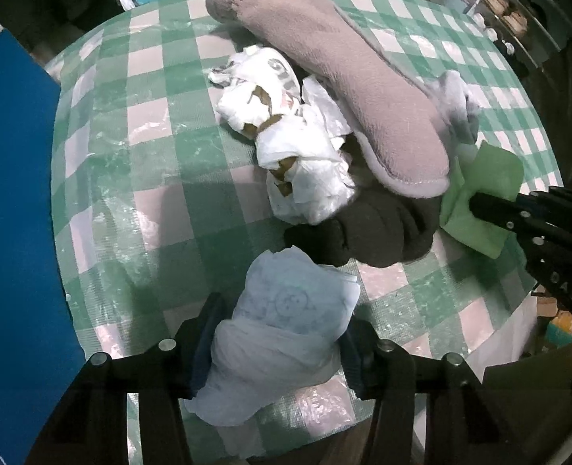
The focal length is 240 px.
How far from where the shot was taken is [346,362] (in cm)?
8.2

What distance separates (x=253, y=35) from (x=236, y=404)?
0.251 metres

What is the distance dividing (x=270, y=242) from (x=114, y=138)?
0.402ft

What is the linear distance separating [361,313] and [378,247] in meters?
0.045

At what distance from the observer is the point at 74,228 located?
0.109 meters

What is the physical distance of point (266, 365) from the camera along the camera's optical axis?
7.8 centimetres

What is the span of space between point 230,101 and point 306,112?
0.129ft

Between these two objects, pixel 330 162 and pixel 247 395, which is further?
pixel 330 162

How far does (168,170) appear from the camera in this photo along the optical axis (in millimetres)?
128

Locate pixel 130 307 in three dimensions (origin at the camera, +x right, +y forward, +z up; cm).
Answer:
(-8.6, 10.9, -4.1)

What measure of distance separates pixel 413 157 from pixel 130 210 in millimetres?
152

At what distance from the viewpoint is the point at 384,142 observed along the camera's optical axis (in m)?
0.101

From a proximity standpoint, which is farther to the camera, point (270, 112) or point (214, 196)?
point (214, 196)

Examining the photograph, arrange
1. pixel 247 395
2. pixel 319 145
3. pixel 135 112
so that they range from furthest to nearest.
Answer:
pixel 135 112 → pixel 319 145 → pixel 247 395

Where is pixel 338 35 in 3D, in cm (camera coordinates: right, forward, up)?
(2.8, 9.1, 10.0)

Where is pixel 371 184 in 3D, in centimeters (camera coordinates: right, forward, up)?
(4.8, 12.9, 2.7)

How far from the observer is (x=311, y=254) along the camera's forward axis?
111 mm

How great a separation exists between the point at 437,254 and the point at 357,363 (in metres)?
0.112

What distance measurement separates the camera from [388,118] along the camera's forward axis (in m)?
0.097

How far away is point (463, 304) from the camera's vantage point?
132 millimetres

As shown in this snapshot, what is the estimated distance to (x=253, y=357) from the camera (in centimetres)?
7.8

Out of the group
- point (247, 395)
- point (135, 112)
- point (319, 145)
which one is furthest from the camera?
point (135, 112)
